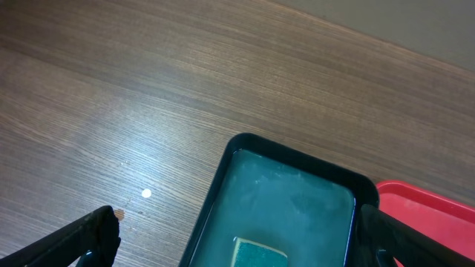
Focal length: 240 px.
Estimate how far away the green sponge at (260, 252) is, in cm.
25.5
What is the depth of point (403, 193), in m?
0.311
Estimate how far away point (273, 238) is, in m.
0.285
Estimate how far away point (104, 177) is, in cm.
29.7
